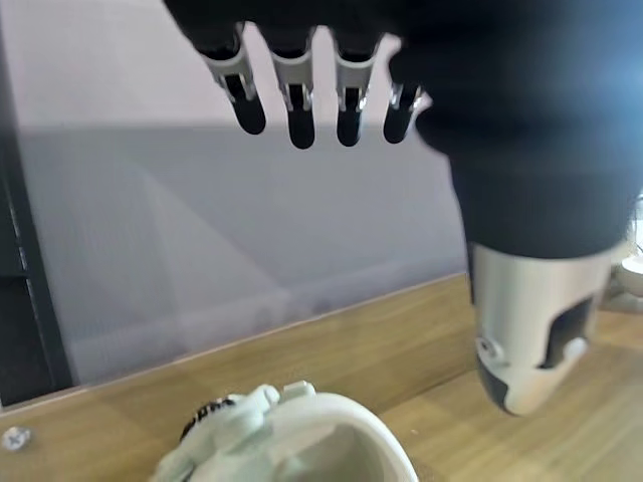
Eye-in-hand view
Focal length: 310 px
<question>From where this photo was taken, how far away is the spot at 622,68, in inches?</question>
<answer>Around 1.7 in</answer>
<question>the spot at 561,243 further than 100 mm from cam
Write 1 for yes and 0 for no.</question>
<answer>0</answer>
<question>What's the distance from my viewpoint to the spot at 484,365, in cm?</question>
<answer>Around 8.2 cm</answer>
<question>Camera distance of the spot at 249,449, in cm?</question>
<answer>Around 8.9 cm</answer>
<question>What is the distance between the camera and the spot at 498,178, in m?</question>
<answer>Around 0.055 m</answer>
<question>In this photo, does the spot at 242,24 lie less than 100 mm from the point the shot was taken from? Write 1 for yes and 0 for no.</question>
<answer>1</answer>
